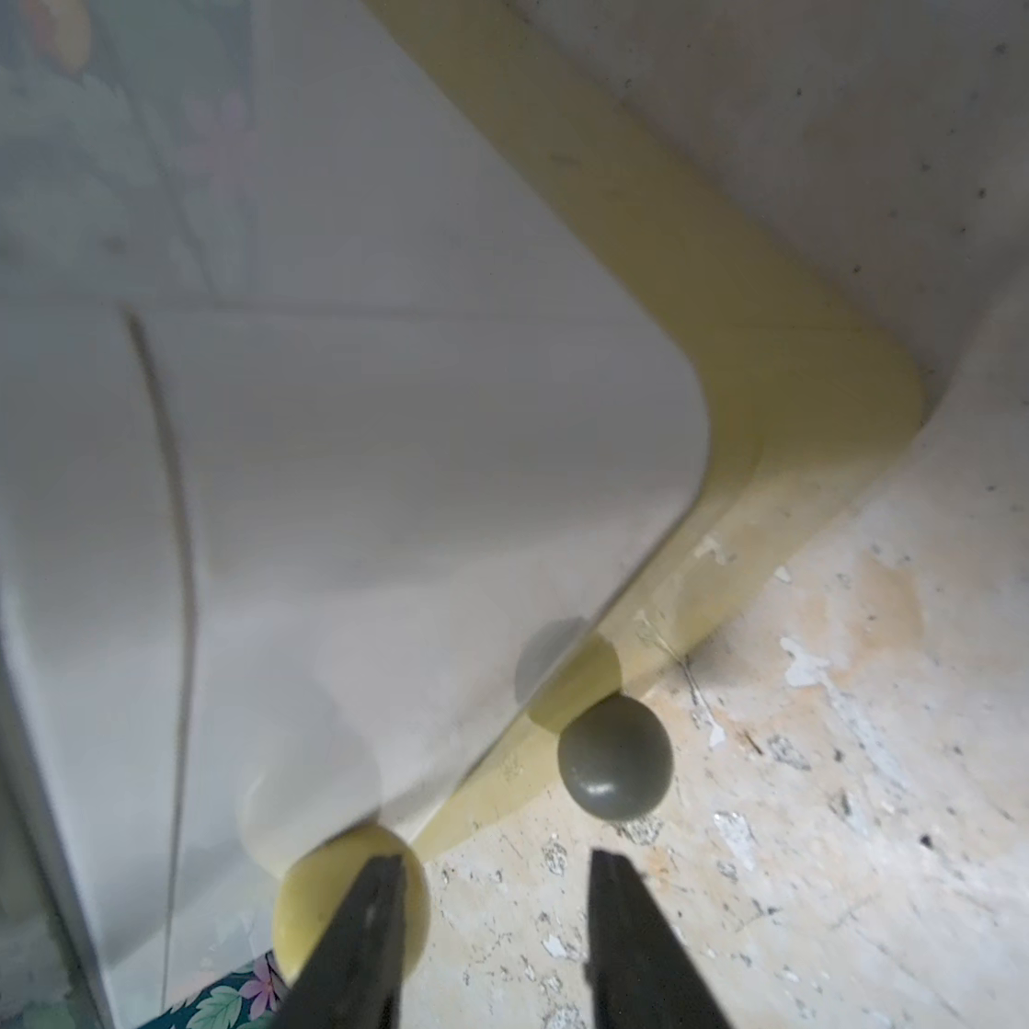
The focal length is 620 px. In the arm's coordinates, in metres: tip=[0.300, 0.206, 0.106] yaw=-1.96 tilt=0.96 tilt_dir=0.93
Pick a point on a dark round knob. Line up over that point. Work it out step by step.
Dark round knob: pixel (618, 741)
Going straight down, the gripper lands at: (806, 700)
Offset right in the image ~ -0.022 m
Offset up in the image ~ -0.007 m
Image right, in the arm's axes = (cos(yaw), sin(yaw)) = (cos(-1.96), sin(-1.96)) = (-0.379, -0.925)
Image up, in the arm's axes = (-sin(yaw), cos(yaw)) = (0.925, -0.379)
Move = offset right * image right + offset up * image up = -0.022 * (-0.379, -0.925) + (-0.007) * (0.925, -0.379) = (0.002, 0.023) m
Target = tip + move = (0.300, 0.206) + (0.002, 0.023) = (0.302, 0.229) m
Distance to move = sqrt(0.002**2 + 0.023**2) = 0.023 m
Lined up before the move (within 0.02 m)? 0.023 >= 0.02, so no
